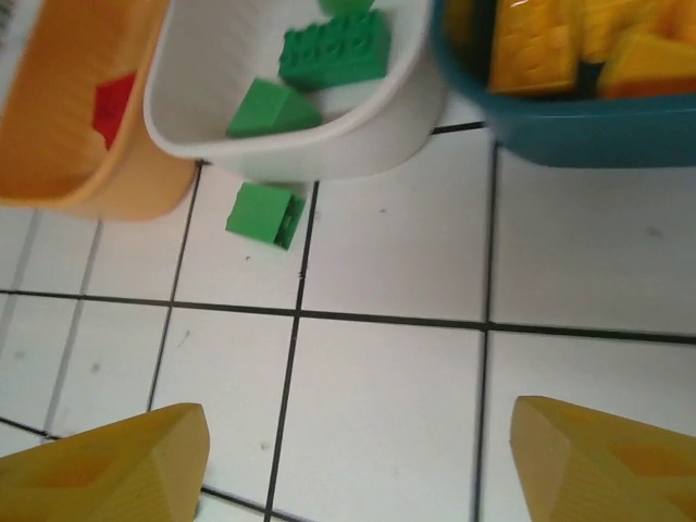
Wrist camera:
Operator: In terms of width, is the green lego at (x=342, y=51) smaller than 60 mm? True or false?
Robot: True
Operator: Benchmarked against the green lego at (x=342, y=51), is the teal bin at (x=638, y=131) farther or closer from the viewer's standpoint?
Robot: Closer
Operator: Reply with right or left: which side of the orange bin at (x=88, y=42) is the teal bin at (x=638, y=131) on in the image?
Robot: Right
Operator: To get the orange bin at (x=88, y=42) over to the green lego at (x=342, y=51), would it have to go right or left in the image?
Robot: Right
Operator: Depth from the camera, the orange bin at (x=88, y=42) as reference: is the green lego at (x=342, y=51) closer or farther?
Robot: Closer
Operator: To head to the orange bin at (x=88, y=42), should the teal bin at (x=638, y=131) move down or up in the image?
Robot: Up
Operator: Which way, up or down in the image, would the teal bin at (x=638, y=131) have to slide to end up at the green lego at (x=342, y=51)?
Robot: Up
